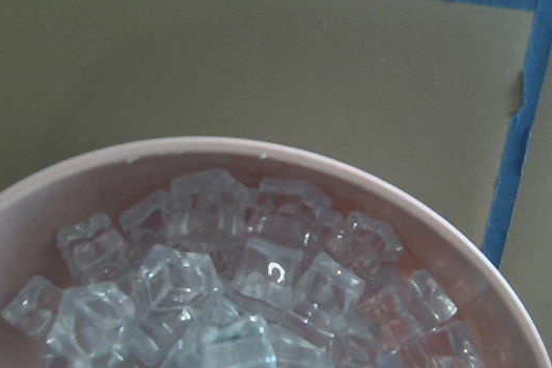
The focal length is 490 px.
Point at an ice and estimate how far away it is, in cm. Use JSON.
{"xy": [32, 309], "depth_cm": 17.5}
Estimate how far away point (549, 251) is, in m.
0.223
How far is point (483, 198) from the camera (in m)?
0.218
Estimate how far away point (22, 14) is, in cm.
20.2
